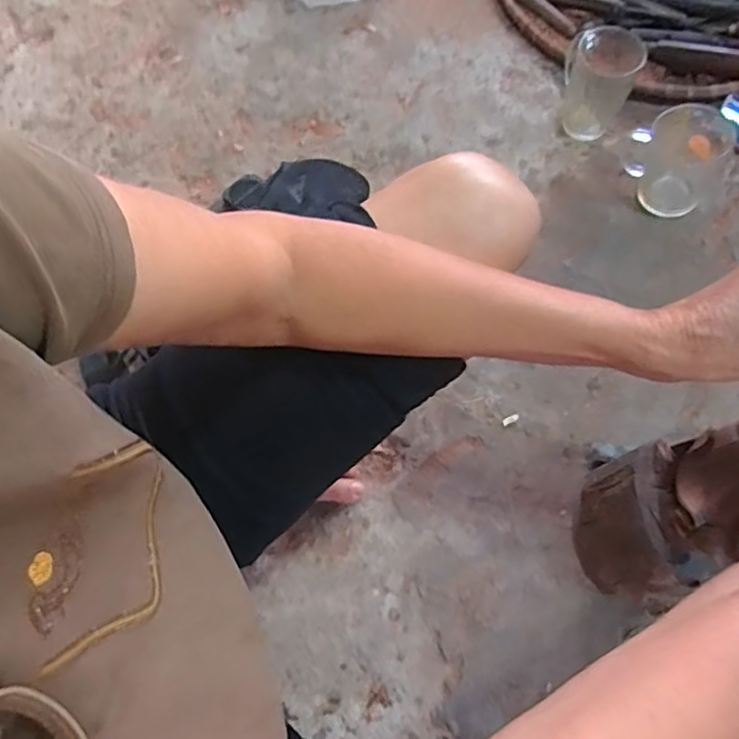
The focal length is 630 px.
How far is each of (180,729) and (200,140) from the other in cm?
70.8

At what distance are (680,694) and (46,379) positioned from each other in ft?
0.959

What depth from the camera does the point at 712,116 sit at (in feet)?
2.266

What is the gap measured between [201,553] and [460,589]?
391mm

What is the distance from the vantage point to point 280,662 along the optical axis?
0.615 m

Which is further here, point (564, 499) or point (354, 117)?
point (354, 117)

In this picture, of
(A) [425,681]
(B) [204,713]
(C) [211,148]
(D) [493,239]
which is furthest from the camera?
(C) [211,148]

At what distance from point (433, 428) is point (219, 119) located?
497mm

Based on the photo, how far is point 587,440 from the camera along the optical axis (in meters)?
0.679

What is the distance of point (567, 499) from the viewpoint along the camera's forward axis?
65.9cm

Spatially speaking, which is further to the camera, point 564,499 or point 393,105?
point 393,105

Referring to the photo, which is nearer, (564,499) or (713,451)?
(713,451)

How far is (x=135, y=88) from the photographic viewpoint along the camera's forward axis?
86.0 centimetres

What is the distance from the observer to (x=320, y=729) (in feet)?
1.971

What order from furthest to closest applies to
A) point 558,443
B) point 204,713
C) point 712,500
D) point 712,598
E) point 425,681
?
point 558,443 → point 425,681 → point 712,500 → point 712,598 → point 204,713

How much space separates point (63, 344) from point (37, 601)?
8.9cm

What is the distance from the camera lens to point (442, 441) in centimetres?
68.9

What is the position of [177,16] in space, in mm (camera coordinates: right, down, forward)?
(-269, -493, 881)

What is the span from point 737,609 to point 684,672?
43 mm

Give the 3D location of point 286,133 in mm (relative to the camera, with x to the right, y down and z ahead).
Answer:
(-109, -307, 821)

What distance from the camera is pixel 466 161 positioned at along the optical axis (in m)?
0.400

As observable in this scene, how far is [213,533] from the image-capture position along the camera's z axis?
317 mm

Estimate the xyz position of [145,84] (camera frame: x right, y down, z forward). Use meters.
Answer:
(-0.301, -0.383, 0.847)
